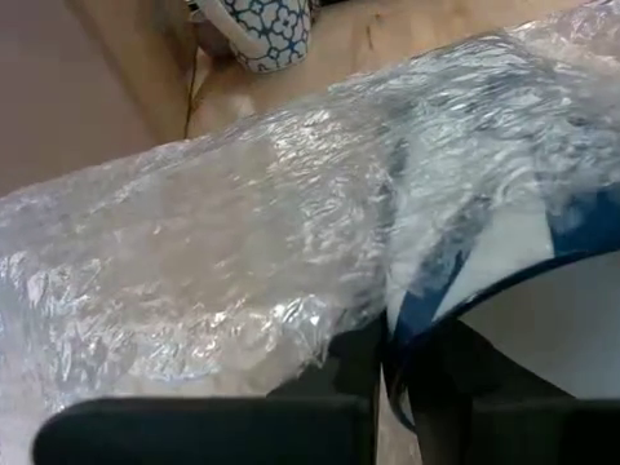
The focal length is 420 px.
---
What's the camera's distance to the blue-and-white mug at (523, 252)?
7.3 centimeters.
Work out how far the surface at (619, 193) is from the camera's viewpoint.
7.6 centimeters.
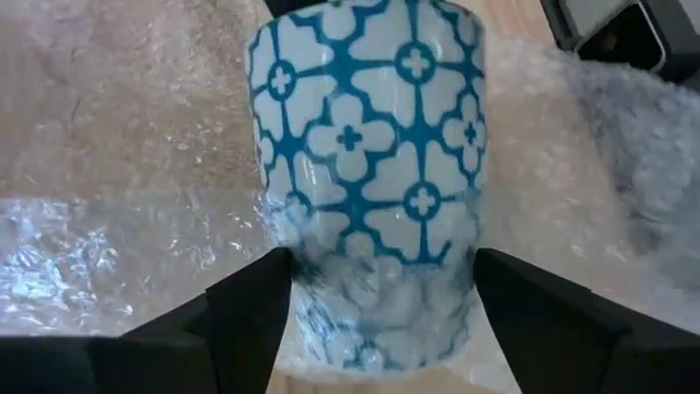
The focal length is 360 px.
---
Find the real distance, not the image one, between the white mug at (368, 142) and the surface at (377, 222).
2.1 centimeters.
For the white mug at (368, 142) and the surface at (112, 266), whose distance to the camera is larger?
The surface at (112, 266).
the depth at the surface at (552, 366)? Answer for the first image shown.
11.6 centimeters.
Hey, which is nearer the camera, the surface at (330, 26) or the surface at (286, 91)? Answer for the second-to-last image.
The surface at (286, 91).
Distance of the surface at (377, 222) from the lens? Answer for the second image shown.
9.5 centimeters.
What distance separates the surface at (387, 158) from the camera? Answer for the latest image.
9.2 centimeters.
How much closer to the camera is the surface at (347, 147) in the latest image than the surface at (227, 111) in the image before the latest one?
20.9 centimeters.
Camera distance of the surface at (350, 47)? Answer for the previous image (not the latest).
31.8 centimeters.
